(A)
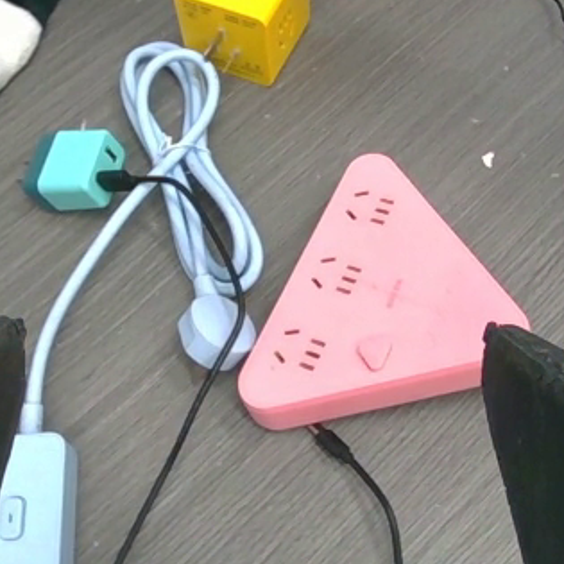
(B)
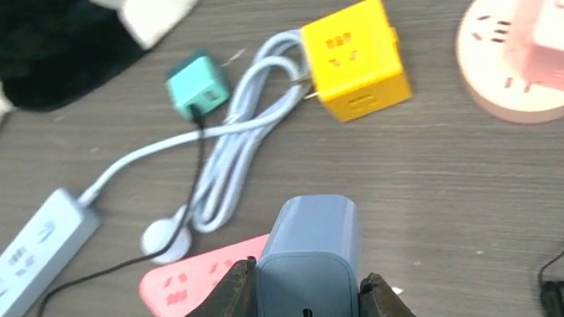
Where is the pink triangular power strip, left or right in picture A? right
